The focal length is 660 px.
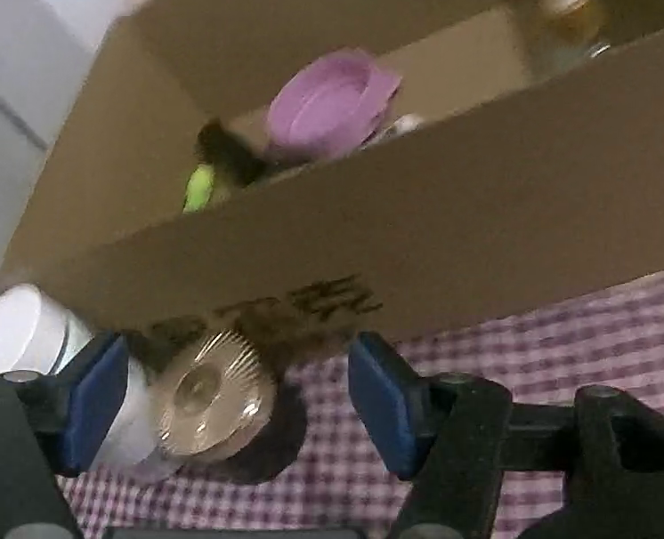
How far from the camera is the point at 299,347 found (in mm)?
307

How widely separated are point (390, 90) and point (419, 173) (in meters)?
0.20

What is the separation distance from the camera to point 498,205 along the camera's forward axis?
0.23 metres

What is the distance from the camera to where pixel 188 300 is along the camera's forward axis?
0.28m

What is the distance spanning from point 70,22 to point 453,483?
4.097 feet

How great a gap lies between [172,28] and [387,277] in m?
0.28

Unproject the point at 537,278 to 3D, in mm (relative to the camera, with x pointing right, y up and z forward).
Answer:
(84, -5, 263)

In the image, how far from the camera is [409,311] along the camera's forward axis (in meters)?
0.28

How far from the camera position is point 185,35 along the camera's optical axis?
17.50 inches

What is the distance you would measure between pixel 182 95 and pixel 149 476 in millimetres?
283

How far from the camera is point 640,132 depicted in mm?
201

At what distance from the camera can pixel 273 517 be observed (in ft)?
0.93

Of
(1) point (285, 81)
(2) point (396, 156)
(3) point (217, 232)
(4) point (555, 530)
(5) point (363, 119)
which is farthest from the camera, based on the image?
(1) point (285, 81)

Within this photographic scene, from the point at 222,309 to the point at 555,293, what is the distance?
0.14m

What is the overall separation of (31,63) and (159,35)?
0.91 metres

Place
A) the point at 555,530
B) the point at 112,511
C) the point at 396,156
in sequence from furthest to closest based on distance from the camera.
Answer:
the point at 112,511 → the point at 396,156 → the point at 555,530

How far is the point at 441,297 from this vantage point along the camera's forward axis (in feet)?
0.90

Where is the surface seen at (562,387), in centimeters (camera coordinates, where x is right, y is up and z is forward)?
(9.4, -4.8, 25.6)

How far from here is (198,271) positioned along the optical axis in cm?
26.3

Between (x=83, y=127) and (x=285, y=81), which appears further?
(x=285, y=81)

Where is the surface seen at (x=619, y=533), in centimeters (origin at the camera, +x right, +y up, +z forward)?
(3.1, -2.8, 6.2)

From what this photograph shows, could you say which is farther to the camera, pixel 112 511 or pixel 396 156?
pixel 112 511

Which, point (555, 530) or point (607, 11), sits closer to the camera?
point (555, 530)
